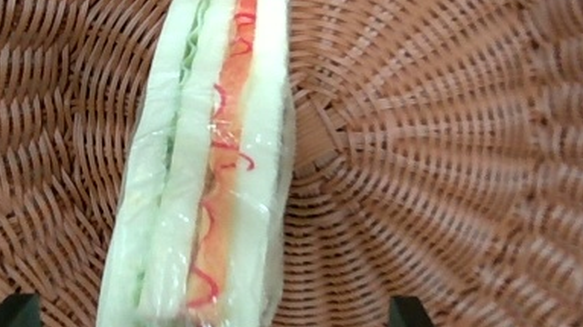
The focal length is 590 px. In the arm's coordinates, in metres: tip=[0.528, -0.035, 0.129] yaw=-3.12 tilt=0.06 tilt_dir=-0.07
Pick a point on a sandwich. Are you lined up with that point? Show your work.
Sandwich: pixel (200, 183)
Going straight down, the gripper lands at: (223, 289)
Offset right in the image ≈ -0.009 m
Offset up in the image ≈ 0.027 m
Image right, in the arm's axes = (cos(yaw), sin(yaw)) = (cos(-3.12), sin(-3.12)) = (-1.000, -0.022)
Image up, in the arm's axes = (-sin(yaw), cos(yaw)) = (0.022, -1.000)
Move = offset right * image right + offset up * image up = -0.009 * (-1.000, -0.022) + 0.027 * (0.022, -1.000) = (0.010, -0.027) m
Goal = tip + move = (0.528, -0.035) + (0.010, -0.027) = (0.538, -0.062) m
Distance to move = sqrt(0.010^2 + (-0.027)^2) = 0.029 m
Lined up (within 0.02 m)? 0.029 >= 0.02, so no
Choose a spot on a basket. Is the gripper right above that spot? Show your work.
Basket: pixel (501, 93)
Going straight down, the gripper lands at: (223, 289)
Offset right in the image ≈ 0.111 m
Offset up in the image ≈ 0.046 m
Image right, in the arm's axes = (cos(yaw), sin(yaw)) = (cos(-3.12), sin(-3.12)) = (-1.000, -0.022)
Image up, in the arm's axes = (-sin(yaw), cos(yaw)) = (0.022, -1.000)
Move = offset right * image right + offset up * image up = 0.111 * (-1.000, -0.022) + 0.046 * (0.022, -1.000) = (-0.110, -0.048) m
Goal = tip + move = (0.528, -0.035) + (-0.110, -0.048) = (0.418, -0.083) m
Distance to move = sqrt((-0.110)^2 + (-0.048)^2) = 0.120 m
Lined up (within 0.02 m)? 0.120 >= 0.02, so no
